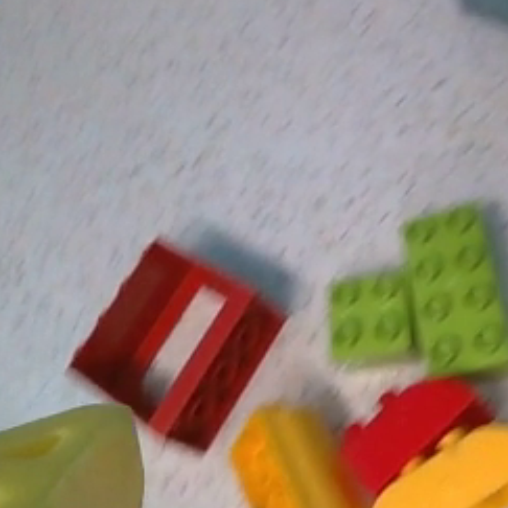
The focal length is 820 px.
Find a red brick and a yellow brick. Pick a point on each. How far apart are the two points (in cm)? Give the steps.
Red brick: pixel (419, 423), depth ≈ 26.9 cm
Yellow brick: pixel (460, 490), depth ≈ 25.4 cm
Gap in the image plane ≈ 2.0 cm
Depth gap = 26.9 − 25.4 = 1.5 cm
Straight-line distance = √(gap in the image plane² + depth gap²) = √(2.0² + 1.5²) = 2.5 cm
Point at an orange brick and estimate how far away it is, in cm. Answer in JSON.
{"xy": [293, 479], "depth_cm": 27.3}
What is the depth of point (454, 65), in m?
0.38
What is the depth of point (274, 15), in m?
0.43
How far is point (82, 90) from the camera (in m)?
0.45
